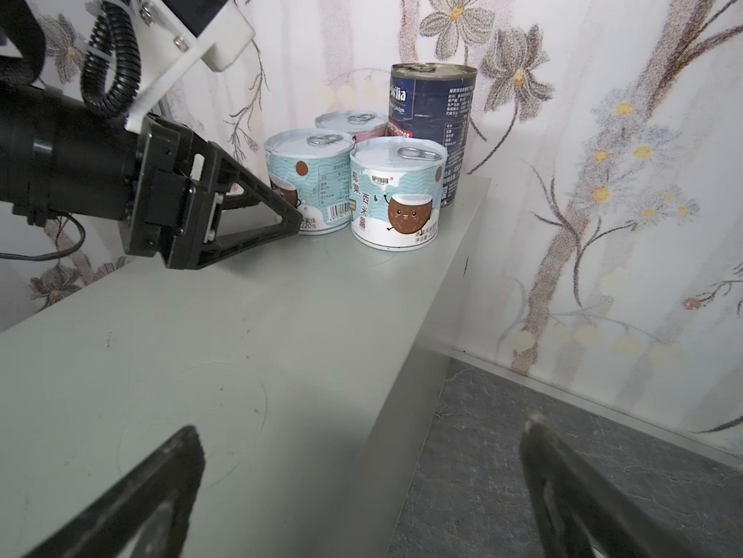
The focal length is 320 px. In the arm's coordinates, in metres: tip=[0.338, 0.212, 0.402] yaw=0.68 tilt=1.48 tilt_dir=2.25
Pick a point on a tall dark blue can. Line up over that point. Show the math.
Tall dark blue can: pixel (429, 87)
Going straight down, the gripper lands at: (358, 518)
Error right in the picture ≈ 0.056 m
Error up in the picture ≈ 0.226 m
Picture right, in the arm's axes = (cos(yaw), sin(yaw)) = (cos(0.68), sin(0.68)) = (0.778, 0.629)
Picture up, in the arm's axes = (-sin(yaw), cos(yaw)) = (-0.629, 0.778)
Move = error right × picture right + error up × picture up = 0.056 × (0.778, 0.629) + 0.226 × (-0.629, 0.778) = (-0.099, 0.211) m
Target = tip + move = (0.338, 0.212) + (-0.099, 0.211) = (0.239, 0.423) m
Length of the move = √((-0.099)² + 0.211²) = 0.233 m
Lined up before the move (within 0.02 m)? 0.233 ≥ 0.02, so no
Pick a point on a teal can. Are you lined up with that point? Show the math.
Teal can: pixel (305, 153)
Going straight down, the gripper lands at: (358, 518)
Error right in the picture ≈ -0.039 m
Error up in the picture ≈ 0.197 m
Picture right, in the arm's axes = (cos(yaw), sin(yaw)) = (cos(0.68), sin(0.68)) = (0.778, 0.629)
Picture up, in the arm's axes = (-sin(yaw), cos(yaw)) = (-0.629, 0.778)
Move = error right × picture right + error up × picture up = -0.039 × (0.778, 0.629) + 0.197 × (-0.629, 0.778) = (-0.154, 0.129) m
Target = tip + move = (0.338, 0.212) + (-0.154, 0.129) = (0.184, 0.341) m
Length of the move = √((-0.154)² + 0.129²) = 0.201 m
Lined up (within 0.02 m)? 0.201 ≥ 0.02, so no
